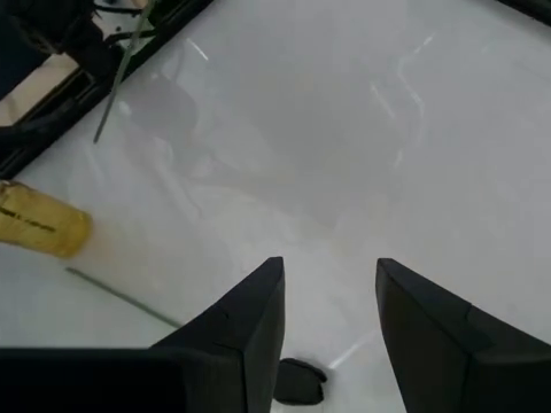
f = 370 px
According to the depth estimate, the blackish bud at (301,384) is 28.6 cm from the camera.
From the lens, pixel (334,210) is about 34.8 cm away.
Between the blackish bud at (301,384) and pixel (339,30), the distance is 37.3 cm.
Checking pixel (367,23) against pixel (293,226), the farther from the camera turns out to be pixel (367,23).
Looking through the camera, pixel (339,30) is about 42.6 cm away.
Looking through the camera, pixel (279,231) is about 36.2 cm away.
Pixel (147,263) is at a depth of 40.9 cm.
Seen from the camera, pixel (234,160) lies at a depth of 41.5 cm.
